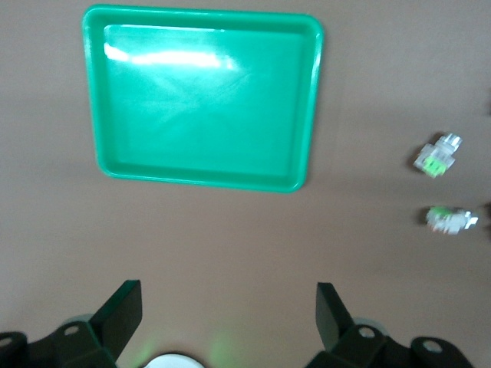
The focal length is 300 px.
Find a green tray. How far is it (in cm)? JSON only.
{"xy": [202, 93], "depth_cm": 45.6}
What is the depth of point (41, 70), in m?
0.463
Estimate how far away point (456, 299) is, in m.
0.547
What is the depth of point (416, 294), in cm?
55.0
